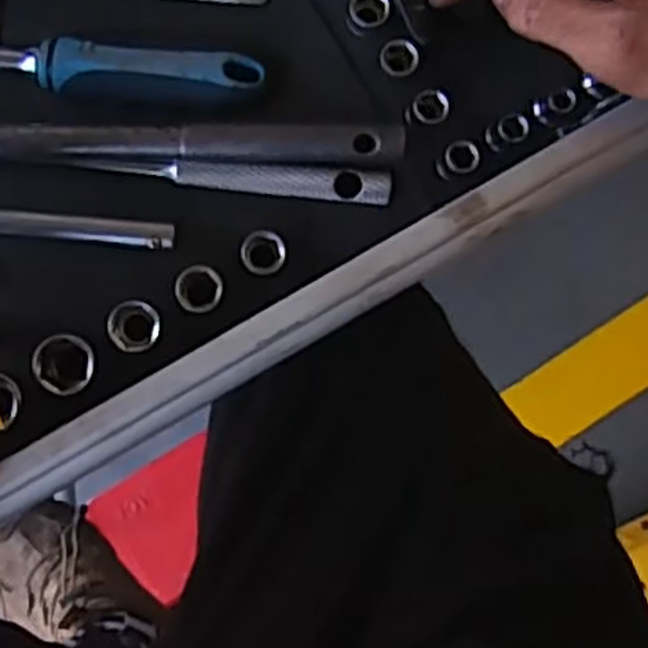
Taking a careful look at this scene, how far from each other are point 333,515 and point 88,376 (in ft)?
0.523

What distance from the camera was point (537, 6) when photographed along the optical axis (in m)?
0.336

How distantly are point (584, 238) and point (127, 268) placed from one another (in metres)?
1.037

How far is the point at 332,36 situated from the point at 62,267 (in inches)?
6.33

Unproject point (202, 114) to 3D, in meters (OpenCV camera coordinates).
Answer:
(-0.054, -0.093, 0.380)

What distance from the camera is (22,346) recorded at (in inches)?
14.26

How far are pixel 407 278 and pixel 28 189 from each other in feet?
0.568

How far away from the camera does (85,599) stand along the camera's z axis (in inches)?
27.08

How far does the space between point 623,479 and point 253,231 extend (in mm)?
1039

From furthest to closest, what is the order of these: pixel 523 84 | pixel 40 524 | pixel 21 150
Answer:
pixel 40 524 > pixel 523 84 > pixel 21 150

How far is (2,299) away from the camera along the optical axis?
0.369 metres

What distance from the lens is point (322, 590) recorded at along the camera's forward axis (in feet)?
1.446

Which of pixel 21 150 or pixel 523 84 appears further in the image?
pixel 523 84

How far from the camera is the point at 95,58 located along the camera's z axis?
0.373m

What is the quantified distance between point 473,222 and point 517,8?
0.279 feet

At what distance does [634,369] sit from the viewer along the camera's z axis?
136.1 centimetres

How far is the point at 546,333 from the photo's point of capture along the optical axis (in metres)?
1.359

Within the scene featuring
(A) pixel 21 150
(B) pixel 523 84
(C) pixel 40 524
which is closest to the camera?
(A) pixel 21 150

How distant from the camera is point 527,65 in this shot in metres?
0.412

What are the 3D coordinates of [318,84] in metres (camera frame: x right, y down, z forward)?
(-0.003, -0.109, 0.394)

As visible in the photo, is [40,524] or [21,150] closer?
[21,150]

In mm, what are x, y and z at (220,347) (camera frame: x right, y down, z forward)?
(-42, 9, 352)
